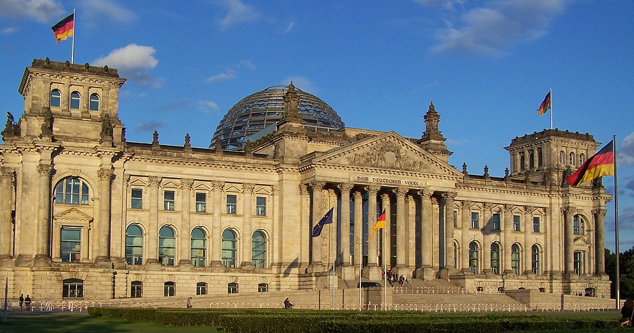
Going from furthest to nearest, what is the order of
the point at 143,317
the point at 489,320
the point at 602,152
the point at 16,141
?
1. the point at 16,141
2. the point at 602,152
3. the point at 143,317
4. the point at 489,320

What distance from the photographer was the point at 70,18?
261 ft

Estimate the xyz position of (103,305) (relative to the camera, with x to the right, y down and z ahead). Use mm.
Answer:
(-16545, 10775, 69438)

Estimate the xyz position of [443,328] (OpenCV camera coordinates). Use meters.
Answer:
(5.90, 7.56, 41.81)

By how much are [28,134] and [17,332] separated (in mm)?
37793

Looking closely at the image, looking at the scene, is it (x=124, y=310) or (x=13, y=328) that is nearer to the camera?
(x=13, y=328)

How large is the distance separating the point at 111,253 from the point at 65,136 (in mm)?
11113

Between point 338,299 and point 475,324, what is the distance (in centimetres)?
3239

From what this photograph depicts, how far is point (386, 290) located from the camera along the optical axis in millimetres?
73500

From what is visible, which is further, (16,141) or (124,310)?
(16,141)

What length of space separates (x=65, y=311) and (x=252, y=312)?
24.4 meters

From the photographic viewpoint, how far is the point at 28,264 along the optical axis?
74938 mm

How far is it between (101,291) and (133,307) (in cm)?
1955

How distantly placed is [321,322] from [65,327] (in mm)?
14454

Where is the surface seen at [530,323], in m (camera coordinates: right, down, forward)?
(10.56, 7.78, 44.44)

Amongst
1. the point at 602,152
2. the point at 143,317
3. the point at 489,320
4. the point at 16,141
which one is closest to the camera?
the point at 489,320

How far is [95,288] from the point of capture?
7644 cm

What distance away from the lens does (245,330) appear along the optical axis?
4366 cm

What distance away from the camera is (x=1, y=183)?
78125 millimetres

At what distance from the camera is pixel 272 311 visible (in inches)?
2020

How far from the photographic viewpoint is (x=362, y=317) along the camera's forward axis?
44.5 metres

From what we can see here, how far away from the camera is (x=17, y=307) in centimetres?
7138

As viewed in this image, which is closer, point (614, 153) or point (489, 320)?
point (489, 320)
